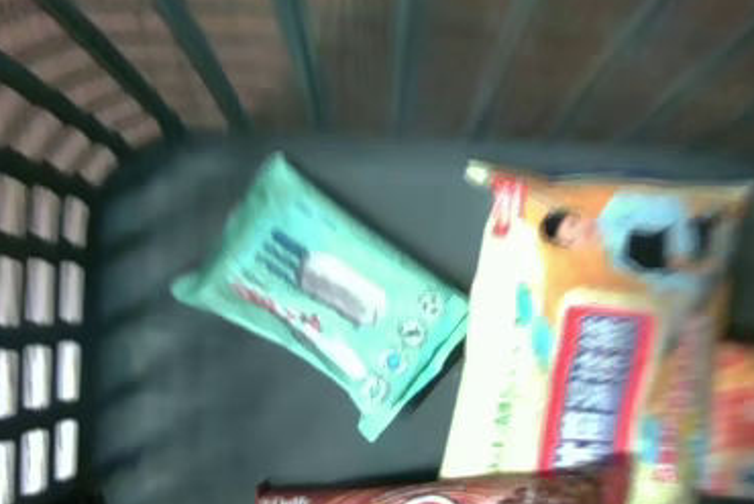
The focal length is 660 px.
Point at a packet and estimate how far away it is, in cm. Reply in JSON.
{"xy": [306, 278], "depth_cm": 29.5}
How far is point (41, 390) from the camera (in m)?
0.275
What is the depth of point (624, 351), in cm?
30.0
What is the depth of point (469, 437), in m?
0.308
